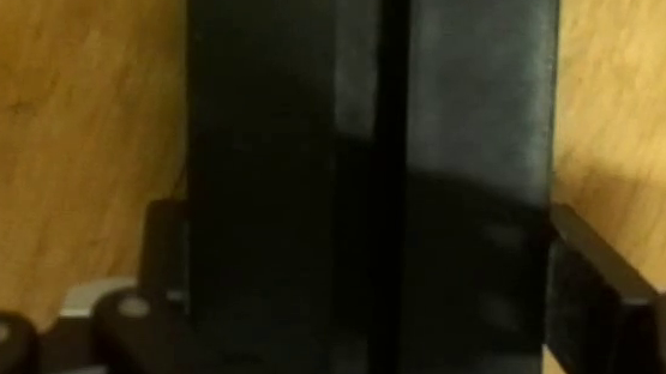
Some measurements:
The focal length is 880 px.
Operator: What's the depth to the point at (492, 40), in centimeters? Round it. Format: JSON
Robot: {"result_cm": 16}
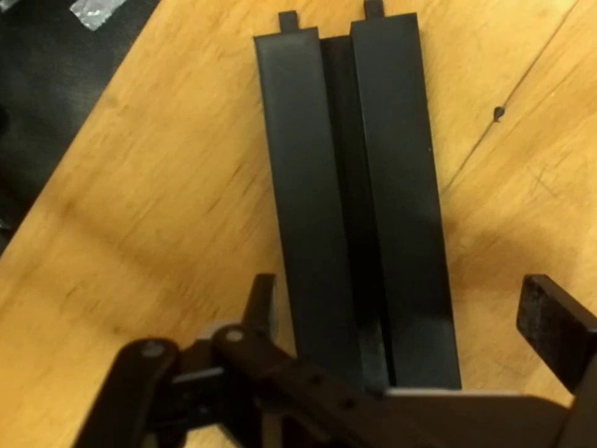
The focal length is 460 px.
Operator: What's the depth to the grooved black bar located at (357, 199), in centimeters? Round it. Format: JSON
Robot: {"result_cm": 18}
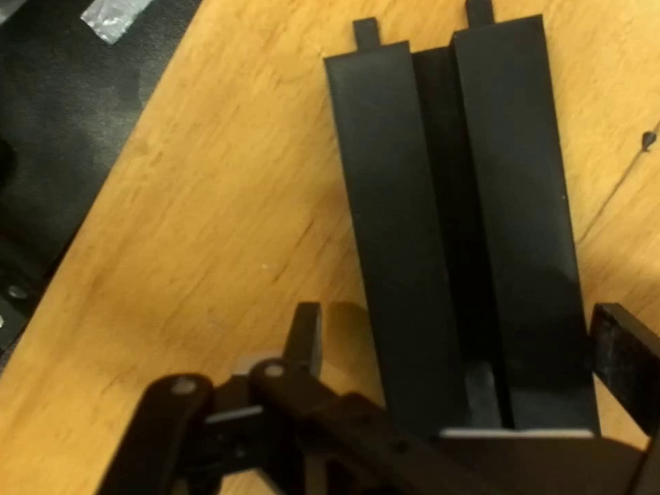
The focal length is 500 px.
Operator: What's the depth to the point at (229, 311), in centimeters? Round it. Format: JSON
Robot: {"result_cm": 17}
